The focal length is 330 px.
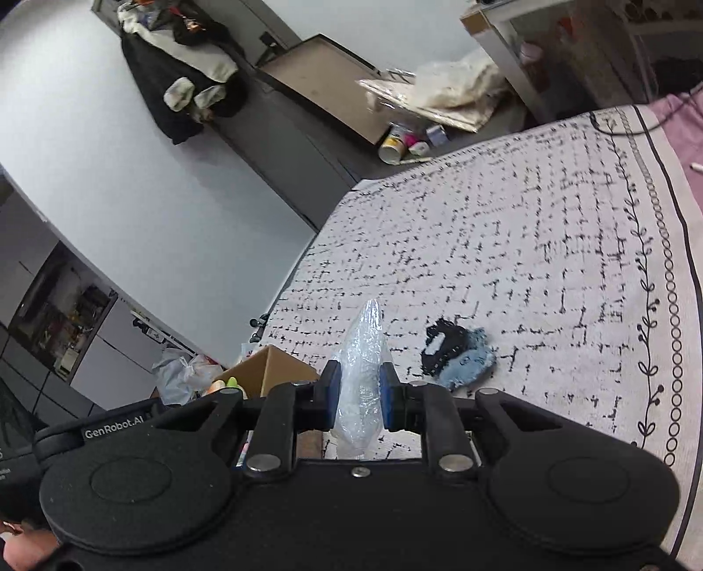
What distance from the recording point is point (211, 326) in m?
1.463

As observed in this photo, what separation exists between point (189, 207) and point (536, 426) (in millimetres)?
1644

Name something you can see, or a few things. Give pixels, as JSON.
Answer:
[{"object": "clear plastic bag", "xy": [363, 352]}]

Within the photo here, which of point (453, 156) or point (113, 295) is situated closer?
point (453, 156)

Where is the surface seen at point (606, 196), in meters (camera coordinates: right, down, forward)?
(0.284, -0.108, 0.288)

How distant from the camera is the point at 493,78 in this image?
57.4cm

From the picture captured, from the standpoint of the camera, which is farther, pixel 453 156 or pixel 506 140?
pixel 453 156

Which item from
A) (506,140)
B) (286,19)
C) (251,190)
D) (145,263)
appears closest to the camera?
(506,140)

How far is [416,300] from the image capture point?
0.414 m

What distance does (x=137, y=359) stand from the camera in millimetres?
2120

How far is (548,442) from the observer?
0.185 ft

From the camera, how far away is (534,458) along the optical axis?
0.172ft

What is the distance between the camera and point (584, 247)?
0.278 meters

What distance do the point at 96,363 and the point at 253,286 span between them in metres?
1.596

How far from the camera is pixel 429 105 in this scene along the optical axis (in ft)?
2.282

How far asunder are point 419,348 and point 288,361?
162 millimetres

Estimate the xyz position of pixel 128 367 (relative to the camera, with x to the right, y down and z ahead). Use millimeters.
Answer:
(-1824, 617, 2056)

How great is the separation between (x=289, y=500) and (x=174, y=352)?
178.8cm
